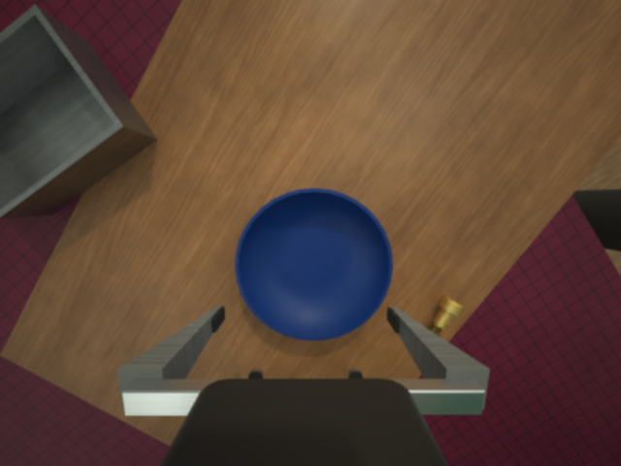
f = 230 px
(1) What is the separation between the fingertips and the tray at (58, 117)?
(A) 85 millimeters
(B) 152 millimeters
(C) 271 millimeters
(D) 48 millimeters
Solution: (C)
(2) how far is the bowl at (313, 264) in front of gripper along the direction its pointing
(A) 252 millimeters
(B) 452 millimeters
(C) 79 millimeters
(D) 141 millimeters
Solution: (C)
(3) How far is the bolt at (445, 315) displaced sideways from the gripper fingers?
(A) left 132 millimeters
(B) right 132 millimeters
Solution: (B)
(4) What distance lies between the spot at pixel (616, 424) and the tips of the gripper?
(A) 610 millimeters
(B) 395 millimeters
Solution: (B)
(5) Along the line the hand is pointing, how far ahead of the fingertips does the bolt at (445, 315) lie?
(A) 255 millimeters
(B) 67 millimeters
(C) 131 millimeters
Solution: (B)
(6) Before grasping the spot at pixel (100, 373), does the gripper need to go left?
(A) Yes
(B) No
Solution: (A)
